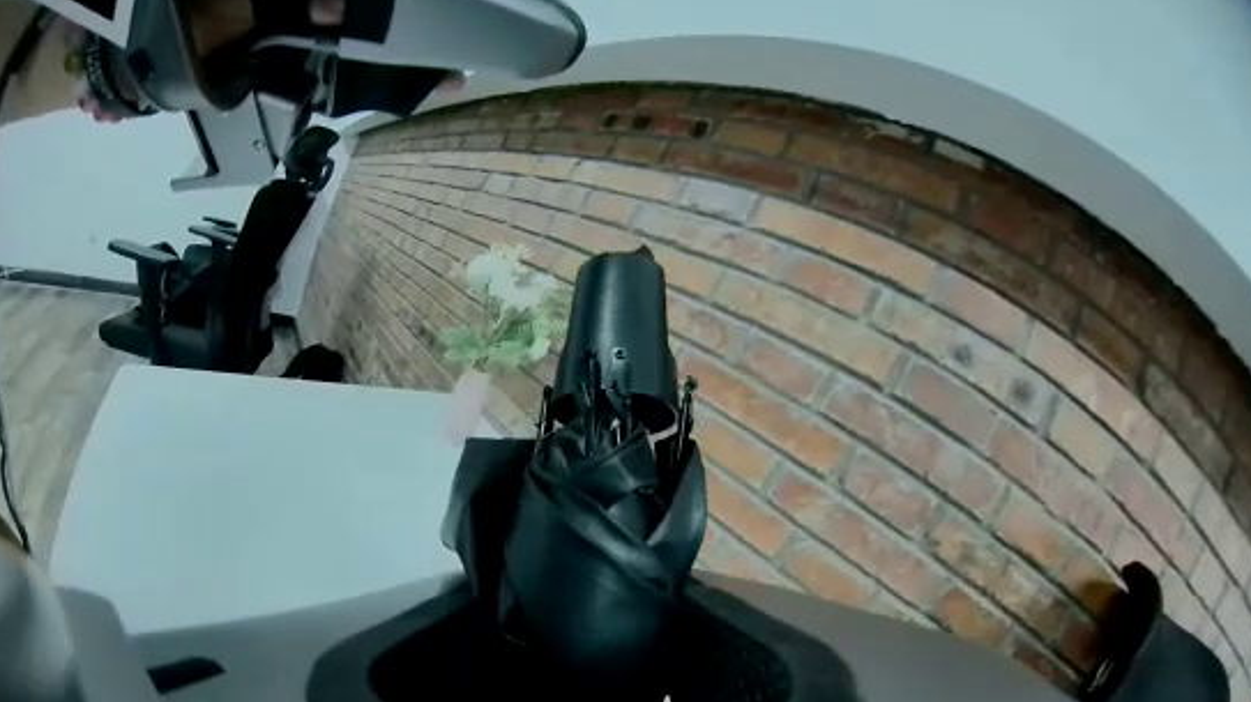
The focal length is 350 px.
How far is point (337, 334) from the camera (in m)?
1.353
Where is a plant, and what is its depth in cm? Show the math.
Position in the image: (521, 302)
Edges: (486, 371), (527, 266)
Span in the image = √((527 − 486)² + (371 − 266)²) = 113 px
True span ≈ 17.4 cm
Depth = focal length × true span ÷ span in the image = 350 × 17.4 ÷ 113 = 53.9 cm
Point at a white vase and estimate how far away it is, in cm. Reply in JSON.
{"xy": [471, 394], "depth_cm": 53.5}
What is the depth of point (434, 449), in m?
0.510
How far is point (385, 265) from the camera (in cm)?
109.1
